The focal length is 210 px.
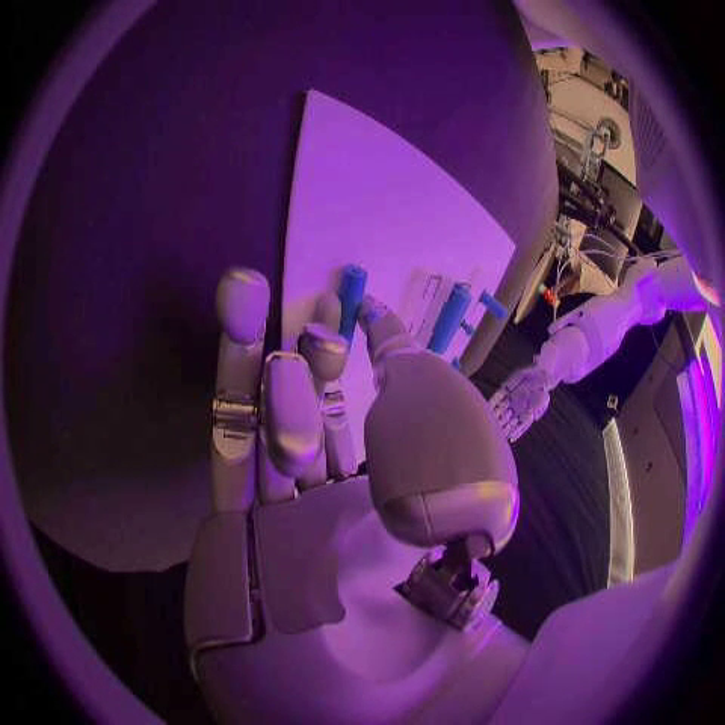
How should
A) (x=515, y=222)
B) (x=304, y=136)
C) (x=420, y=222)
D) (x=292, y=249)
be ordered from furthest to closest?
1. (x=515, y=222)
2. (x=420, y=222)
3. (x=292, y=249)
4. (x=304, y=136)

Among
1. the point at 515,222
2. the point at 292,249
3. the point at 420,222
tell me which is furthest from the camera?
the point at 515,222

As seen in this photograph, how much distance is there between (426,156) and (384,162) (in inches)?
1.47

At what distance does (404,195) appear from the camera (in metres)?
0.111

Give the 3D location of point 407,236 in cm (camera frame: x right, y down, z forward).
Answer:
(3.5, -7.1, 13.2)

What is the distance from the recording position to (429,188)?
0.386 ft

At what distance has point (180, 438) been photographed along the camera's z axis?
0.102 metres

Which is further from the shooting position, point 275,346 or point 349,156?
point 275,346

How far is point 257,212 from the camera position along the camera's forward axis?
0.075 meters

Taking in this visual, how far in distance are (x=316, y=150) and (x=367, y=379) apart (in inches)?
6.57

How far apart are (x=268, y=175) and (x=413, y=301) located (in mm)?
142

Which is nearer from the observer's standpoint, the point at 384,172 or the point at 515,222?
the point at 384,172

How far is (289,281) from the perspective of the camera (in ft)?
0.332

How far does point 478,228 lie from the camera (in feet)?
0.594

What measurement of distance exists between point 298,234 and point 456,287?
15.3 centimetres

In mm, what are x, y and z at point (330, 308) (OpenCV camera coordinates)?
(-17, -26, 122)

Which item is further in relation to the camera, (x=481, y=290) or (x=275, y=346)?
(x=481, y=290)

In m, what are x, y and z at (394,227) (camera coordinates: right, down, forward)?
(0.024, -0.070, 0.121)

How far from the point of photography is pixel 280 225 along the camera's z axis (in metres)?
0.085

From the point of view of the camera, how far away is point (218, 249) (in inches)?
2.88

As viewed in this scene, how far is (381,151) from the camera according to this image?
8.6 cm

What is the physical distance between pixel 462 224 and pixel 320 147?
5.88 inches

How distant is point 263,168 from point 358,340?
0.386 feet
